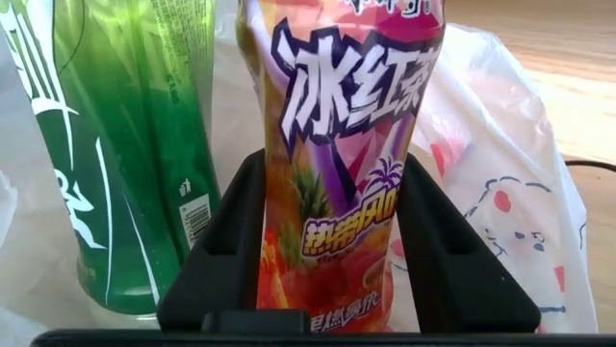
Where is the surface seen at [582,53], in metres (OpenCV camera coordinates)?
(0.285, -0.123, 0.323)

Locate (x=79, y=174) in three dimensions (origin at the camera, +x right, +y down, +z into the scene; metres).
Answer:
(-0.078, 0.001, 0.108)

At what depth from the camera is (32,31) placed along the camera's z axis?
0.089 m

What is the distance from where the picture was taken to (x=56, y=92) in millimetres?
96

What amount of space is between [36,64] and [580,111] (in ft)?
1.492

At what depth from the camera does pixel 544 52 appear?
33.6 cm

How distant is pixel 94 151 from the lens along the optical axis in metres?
0.105

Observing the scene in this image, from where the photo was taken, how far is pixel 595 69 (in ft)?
1.062

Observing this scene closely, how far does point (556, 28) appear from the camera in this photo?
0.324 m

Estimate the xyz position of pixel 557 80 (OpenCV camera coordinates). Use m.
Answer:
(0.273, -0.101, 0.340)

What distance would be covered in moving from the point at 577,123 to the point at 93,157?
0.446m

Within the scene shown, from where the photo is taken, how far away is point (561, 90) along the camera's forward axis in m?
0.341

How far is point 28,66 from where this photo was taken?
0.094m

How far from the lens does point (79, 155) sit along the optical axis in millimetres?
106

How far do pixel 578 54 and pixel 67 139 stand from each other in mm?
438

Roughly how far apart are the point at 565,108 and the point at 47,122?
1.468 feet
